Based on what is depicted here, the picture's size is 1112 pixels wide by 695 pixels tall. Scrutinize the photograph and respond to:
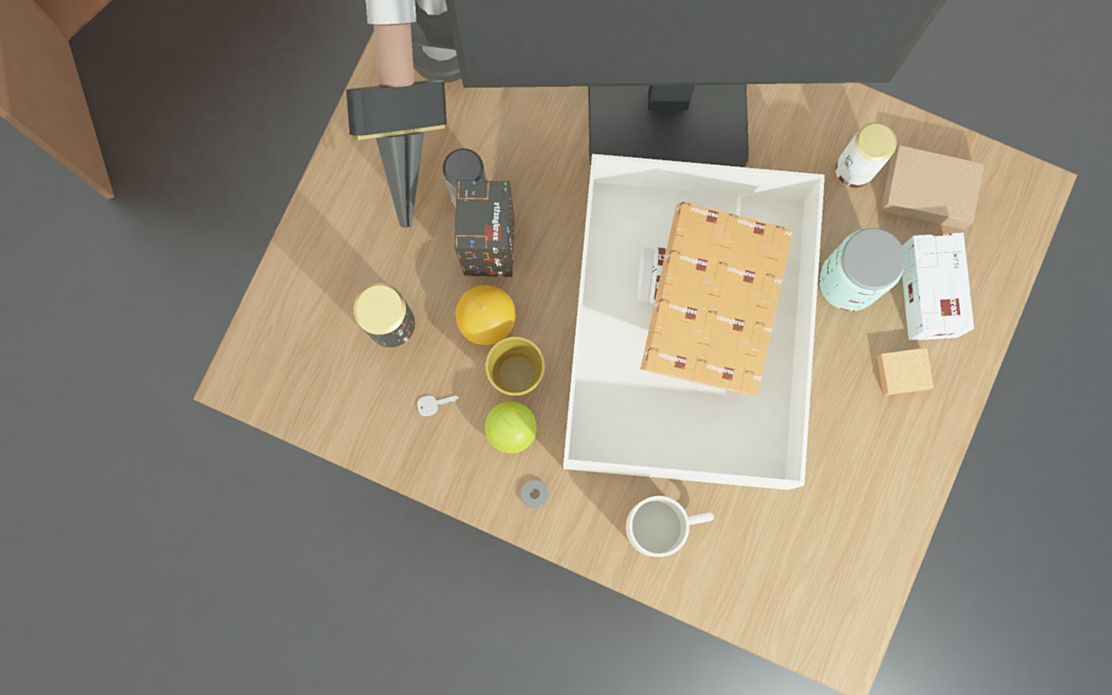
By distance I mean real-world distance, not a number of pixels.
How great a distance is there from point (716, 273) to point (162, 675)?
1507mm

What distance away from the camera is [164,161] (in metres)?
2.76

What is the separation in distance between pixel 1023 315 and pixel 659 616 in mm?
951

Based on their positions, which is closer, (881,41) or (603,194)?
(881,41)

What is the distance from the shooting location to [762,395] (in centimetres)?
180.1

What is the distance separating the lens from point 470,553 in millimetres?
2635

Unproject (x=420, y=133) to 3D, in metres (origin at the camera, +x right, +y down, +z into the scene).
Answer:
(-0.172, -0.273, 1.705)

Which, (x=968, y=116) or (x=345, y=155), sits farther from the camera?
(x=968, y=116)

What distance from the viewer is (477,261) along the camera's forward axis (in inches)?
68.21

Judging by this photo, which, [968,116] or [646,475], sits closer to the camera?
[646,475]

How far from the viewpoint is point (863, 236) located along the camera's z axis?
1.69 m

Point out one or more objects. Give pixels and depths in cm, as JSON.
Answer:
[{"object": "key", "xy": [432, 405], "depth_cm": 180.0}]

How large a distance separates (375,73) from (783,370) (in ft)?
2.29

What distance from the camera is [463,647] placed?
2608 mm

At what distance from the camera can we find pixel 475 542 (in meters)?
2.64

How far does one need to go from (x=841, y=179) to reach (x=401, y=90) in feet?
2.01

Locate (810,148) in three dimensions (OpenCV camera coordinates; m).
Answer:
(0.353, -0.275, 1.856)

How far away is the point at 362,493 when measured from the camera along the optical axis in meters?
2.65
